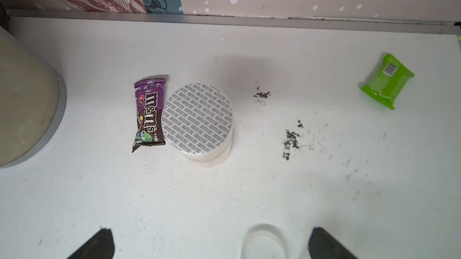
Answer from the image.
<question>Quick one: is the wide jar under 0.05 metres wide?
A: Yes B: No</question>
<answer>B</answer>
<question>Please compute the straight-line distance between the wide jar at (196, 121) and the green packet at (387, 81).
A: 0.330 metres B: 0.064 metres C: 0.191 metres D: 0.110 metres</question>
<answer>A</answer>
